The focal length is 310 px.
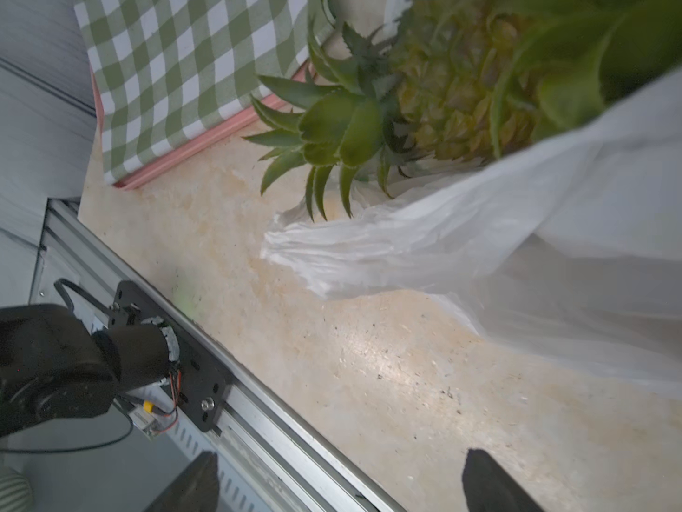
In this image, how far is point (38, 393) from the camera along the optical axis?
21.8 centimetres

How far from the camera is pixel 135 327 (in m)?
0.320

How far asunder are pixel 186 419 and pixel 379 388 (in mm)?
236

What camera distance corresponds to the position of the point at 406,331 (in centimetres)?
24.0

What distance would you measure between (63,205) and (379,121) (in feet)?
1.667

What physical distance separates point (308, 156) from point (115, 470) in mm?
487

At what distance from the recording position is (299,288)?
0.287 meters

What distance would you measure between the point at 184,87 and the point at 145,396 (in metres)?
0.318

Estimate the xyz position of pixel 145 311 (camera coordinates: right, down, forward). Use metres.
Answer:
(-0.226, 0.061, 0.360)

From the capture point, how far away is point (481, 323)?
0.693 feet

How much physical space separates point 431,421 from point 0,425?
0.301m

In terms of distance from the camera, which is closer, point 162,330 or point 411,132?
point 411,132

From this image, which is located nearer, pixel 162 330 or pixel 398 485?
pixel 398 485

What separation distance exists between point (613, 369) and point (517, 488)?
0.155 meters

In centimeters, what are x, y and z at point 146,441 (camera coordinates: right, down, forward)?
(-24.3, 21.6, 37.7)

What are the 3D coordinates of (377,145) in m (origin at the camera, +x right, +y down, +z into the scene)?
(0.022, -0.059, 0.186)

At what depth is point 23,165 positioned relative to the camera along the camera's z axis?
42.0cm

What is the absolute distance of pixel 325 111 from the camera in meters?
0.182

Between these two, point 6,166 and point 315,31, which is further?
point 6,166

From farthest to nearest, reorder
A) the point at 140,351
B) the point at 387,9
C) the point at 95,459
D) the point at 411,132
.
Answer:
1. the point at 95,459
2. the point at 140,351
3. the point at 387,9
4. the point at 411,132

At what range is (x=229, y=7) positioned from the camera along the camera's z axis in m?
0.311

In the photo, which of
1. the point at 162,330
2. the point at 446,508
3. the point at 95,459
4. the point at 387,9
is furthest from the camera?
the point at 95,459

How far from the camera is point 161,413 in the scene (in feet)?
1.110
